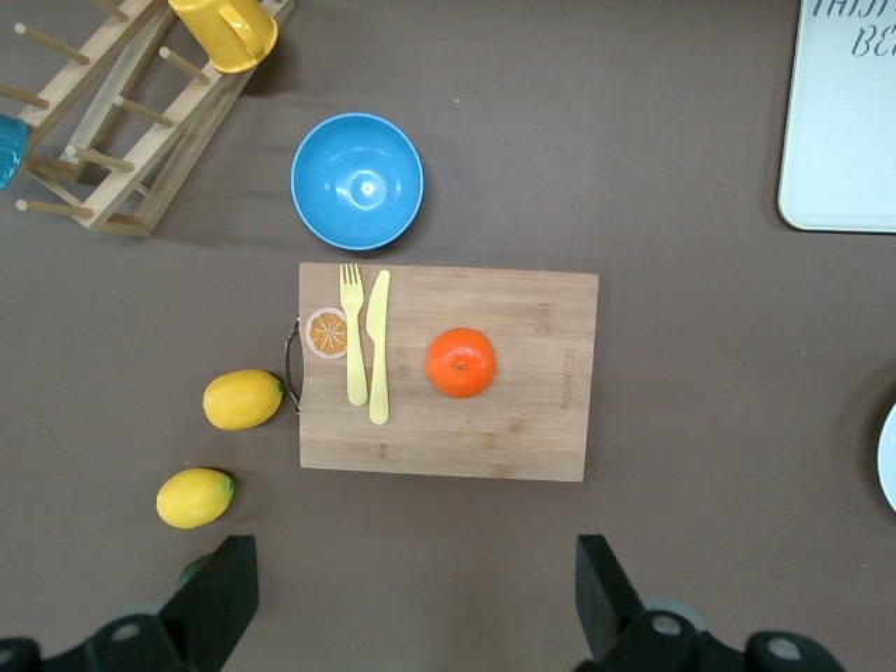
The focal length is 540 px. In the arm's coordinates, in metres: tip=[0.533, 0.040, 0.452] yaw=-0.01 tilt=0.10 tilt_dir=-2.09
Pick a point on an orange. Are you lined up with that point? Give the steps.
Orange: at (461, 363)
Where the gripper would land: (461, 332)
Offset right in the picture ≈ 0.000 m
Offset up in the picture ≈ -0.027 m
Picture right, in the arm's axes = (cos(yaw), sin(yaw)) = (cos(-0.01), sin(-0.01)) = (1.000, -0.010)
Picture up, in the arm's axes = (-sin(yaw), cos(yaw)) = (0.010, 1.000)
Move = offset right · picture right + offset up · picture up = 0.000 · (1.000, -0.010) + (-0.027) · (0.010, 1.000) = (0.000, -0.027) m
Target = tip + move = (0.533, 0.040) + (0.000, -0.027) = (0.533, 0.013) m
Distance to move = √(0.000² + (-0.027)²) = 0.027 m
Lined up (within 0.02 m)? 0.027 ≥ 0.02, so no
